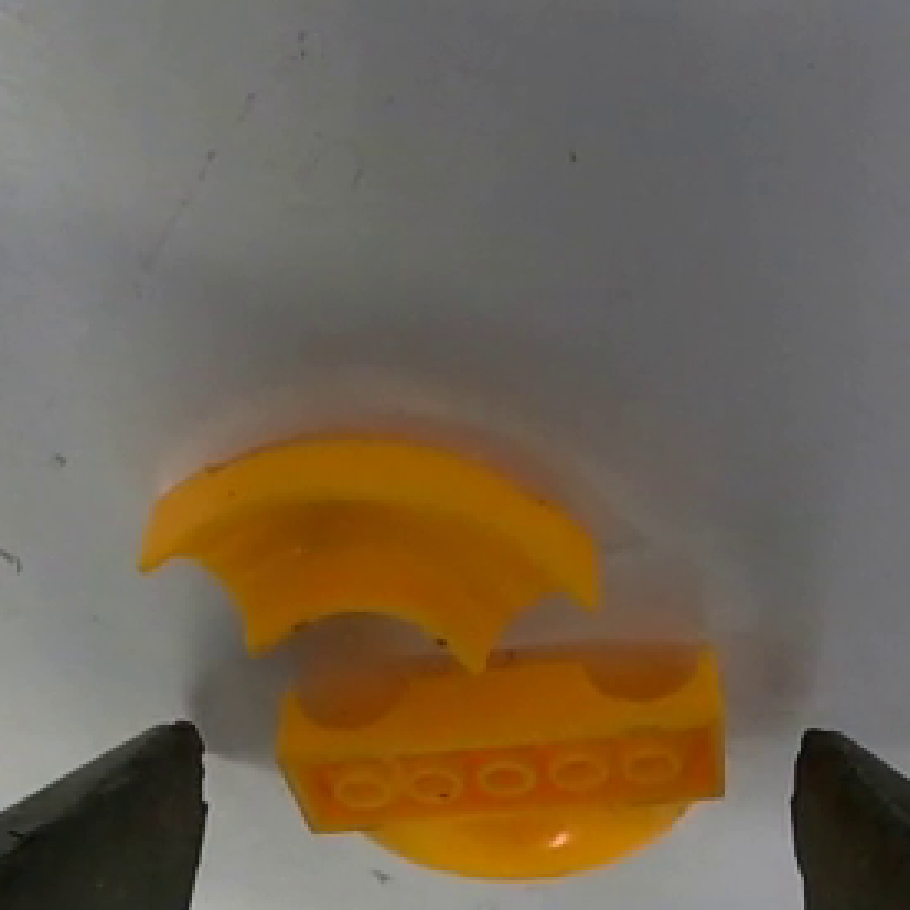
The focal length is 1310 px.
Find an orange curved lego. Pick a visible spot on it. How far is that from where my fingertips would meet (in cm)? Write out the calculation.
Where the fingertips would meet: pixel (492, 760), depth ≈ 14.9 cm
Orange curved lego: pixel (332, 524), depth ≈ 12.5 cm
Ahead = object depth - fingertip depth = 12.5 - 14.9 = -2.4 cm
Right of the fingertips ≈ -1.5 cm
Down from the fingertips ≈ -2.6 cm
Straight-line distance = sqrt(ahead^2 + right^2 + down^2) = sqrt((-2.4)^2 + (-1.5)^2 + (-2.6)^2) = 3.8 cm
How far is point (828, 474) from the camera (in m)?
0.127
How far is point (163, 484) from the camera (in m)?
0.127
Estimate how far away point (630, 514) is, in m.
0.130
